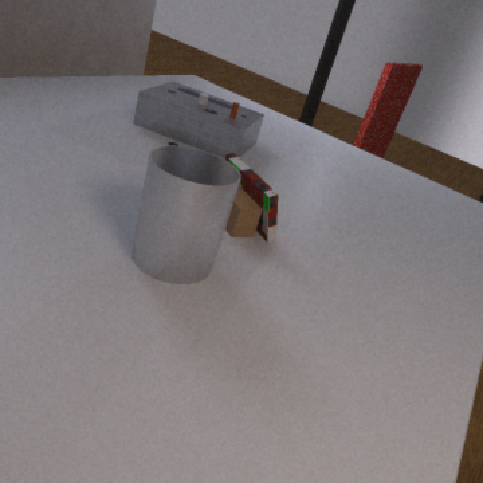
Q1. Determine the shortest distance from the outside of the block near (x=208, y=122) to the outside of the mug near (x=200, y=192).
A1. Around 29.2 cm

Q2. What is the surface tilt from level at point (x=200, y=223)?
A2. Around 89°

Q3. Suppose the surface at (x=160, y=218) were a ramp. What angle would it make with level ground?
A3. Around 89°

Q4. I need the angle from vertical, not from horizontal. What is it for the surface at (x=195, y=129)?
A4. Around 0°

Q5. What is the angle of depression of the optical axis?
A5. Around 28°

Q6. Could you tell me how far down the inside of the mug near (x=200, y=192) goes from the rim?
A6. Around 11.6 cm

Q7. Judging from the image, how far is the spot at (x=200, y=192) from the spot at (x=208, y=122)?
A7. Around 44.1 cm

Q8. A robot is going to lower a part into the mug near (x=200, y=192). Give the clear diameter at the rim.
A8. Around 9.2 cm

